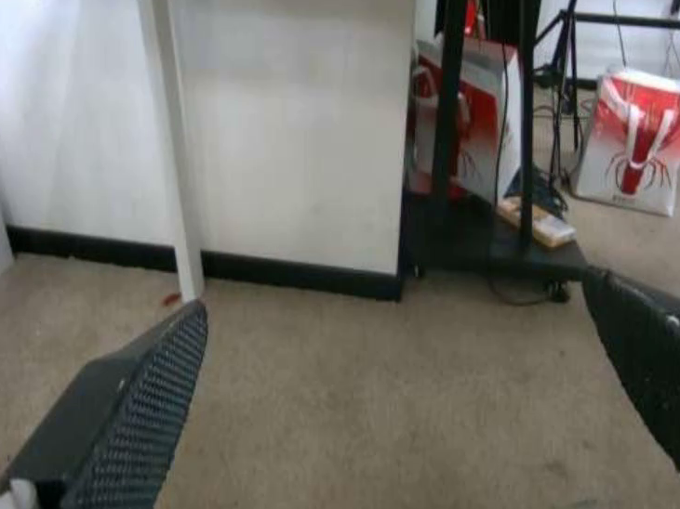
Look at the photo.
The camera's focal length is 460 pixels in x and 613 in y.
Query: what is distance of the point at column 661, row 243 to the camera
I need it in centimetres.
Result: About 125.8cm.
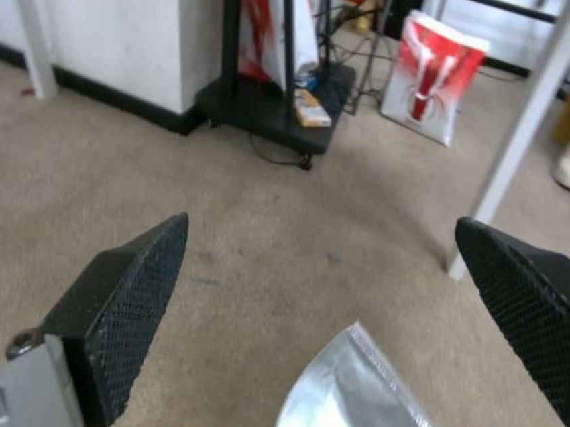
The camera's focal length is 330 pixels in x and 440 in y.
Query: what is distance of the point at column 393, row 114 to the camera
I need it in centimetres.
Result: About 135.4cm.
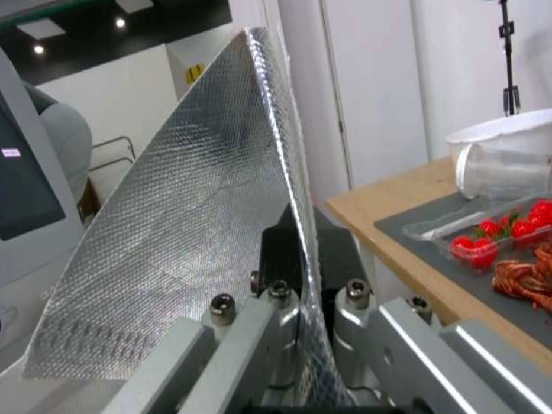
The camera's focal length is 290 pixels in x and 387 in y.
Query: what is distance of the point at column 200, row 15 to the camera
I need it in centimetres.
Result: About 449.2cm.
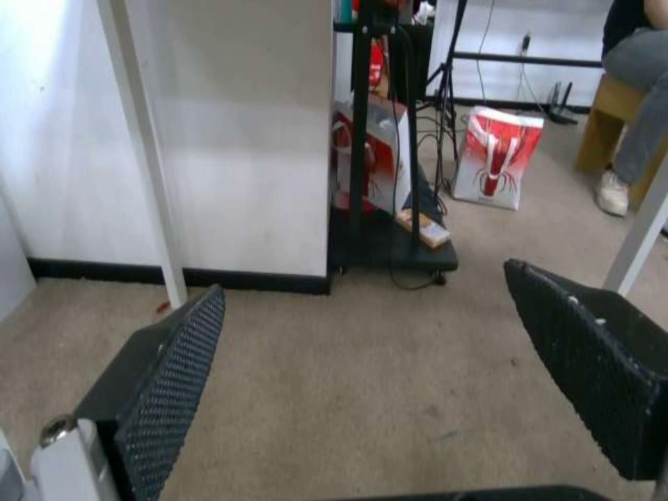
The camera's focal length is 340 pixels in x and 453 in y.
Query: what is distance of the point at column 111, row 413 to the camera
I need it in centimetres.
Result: About 6.9cm.
